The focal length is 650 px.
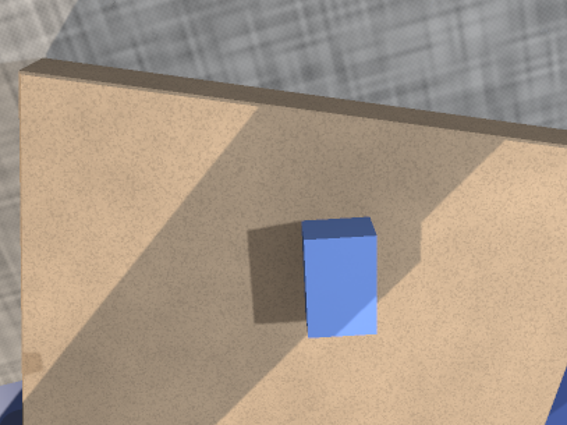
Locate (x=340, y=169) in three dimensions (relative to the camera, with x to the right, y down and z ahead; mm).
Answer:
(17, -13, 198)

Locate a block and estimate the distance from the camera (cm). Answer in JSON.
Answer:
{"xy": [340, 276], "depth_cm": 19.6}

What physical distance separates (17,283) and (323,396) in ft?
0.390

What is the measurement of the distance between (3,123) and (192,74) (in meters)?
0.065

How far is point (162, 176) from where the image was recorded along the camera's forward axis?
0.197 meters

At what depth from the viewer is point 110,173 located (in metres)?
0.196

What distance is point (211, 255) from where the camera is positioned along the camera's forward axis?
0.208 m

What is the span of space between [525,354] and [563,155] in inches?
2.87

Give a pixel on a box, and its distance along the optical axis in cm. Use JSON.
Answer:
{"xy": [218, 276], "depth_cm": 21.1}

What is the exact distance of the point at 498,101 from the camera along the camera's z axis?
0.705 feet

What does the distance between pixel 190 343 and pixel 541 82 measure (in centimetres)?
14.6

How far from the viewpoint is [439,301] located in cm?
21.7

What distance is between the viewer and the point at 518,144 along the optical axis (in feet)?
0.643

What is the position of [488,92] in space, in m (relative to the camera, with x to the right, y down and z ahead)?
(0.068, -0.040, 0.214)

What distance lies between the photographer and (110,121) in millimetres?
190

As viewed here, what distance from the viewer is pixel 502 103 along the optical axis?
21.5 cm
